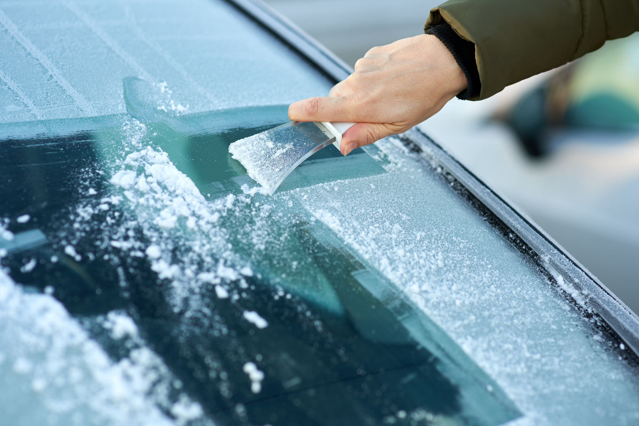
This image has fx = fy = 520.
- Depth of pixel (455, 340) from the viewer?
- About 32.6cm from the camera.
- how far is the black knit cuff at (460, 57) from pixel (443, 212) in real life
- approx 13.9cm
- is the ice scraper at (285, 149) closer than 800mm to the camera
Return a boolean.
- true
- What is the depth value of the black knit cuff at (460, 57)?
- The black knit cuff at (460, 57) sits about 44.4cm away.
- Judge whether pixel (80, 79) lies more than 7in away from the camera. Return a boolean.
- true
